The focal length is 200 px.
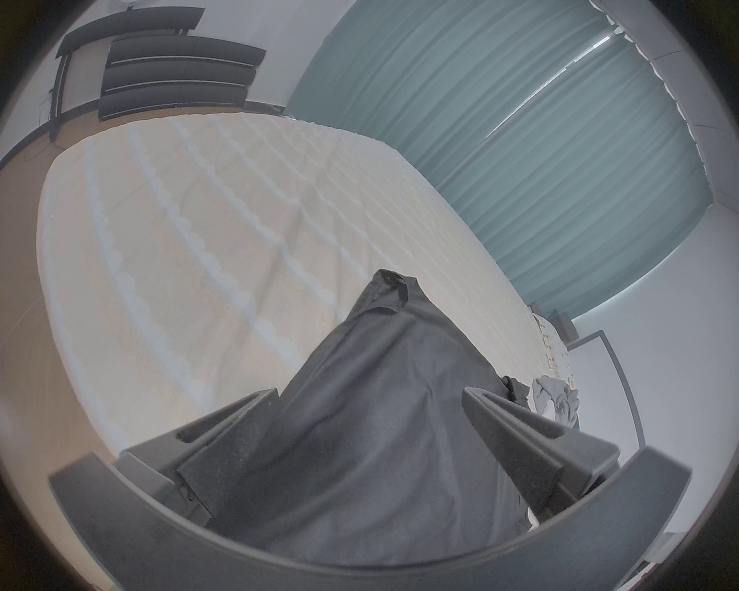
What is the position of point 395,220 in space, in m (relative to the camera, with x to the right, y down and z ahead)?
(0.063, -0.174, 0.448)

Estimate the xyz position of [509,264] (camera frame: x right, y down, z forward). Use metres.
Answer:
(1.137, -0.247, 1.392)

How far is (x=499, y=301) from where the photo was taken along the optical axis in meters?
0.695

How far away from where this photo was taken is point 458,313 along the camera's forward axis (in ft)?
1.336

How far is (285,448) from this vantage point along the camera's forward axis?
0.392 feet

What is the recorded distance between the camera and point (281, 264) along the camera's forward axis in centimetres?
20.4

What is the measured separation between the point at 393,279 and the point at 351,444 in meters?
0.220

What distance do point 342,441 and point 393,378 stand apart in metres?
0.089

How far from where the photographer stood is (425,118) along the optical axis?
1117mm

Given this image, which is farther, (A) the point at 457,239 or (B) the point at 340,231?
(A) the point at 457,239

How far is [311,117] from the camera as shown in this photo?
4.666 feet

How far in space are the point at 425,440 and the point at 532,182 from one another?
166.3 cm

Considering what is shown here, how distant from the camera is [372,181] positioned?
503 mm

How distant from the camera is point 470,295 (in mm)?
509

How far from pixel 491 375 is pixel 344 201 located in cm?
45.0

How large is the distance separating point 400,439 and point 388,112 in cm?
185.3

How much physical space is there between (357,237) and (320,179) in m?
0.148

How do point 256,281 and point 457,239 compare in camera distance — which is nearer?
point 256,281

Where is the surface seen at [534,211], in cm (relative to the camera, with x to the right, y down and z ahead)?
(120.1, -60.6, 111.4)

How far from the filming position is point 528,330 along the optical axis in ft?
2.798

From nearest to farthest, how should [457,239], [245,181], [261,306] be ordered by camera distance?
[261,306]
[245,181]
[457,239]

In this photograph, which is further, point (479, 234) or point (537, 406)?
point (479, 234)

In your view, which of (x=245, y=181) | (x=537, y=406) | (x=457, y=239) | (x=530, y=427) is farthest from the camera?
(x=457, y=239)
